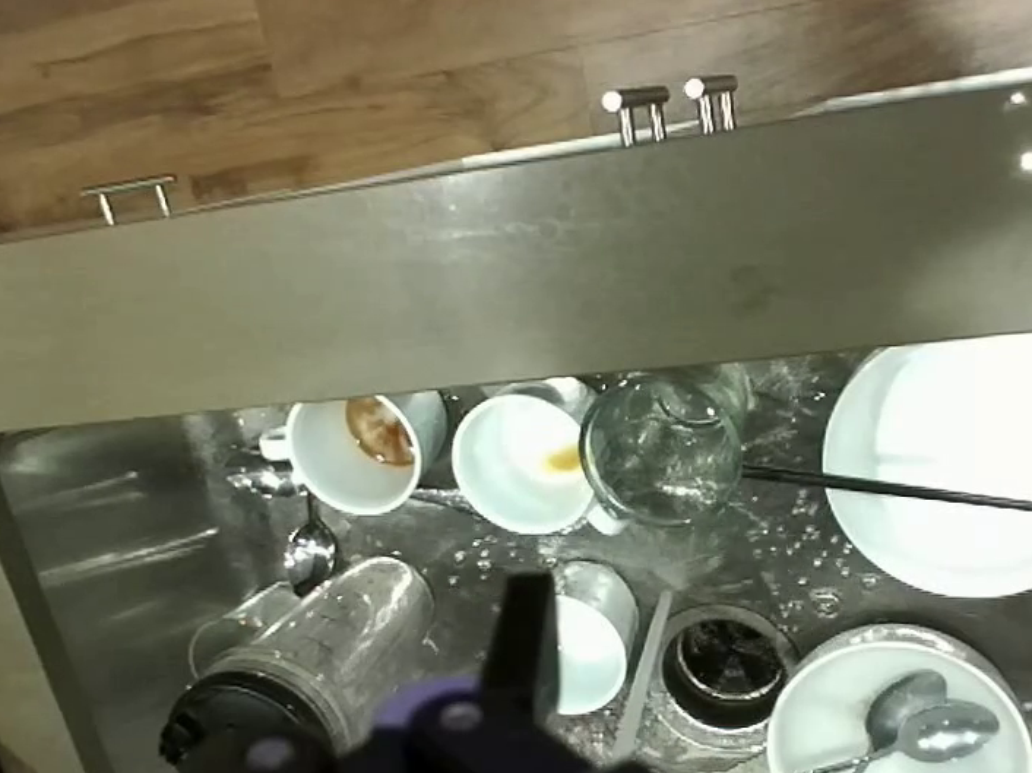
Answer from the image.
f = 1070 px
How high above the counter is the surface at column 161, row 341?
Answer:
0 millimeters
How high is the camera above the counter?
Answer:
452 millimeters
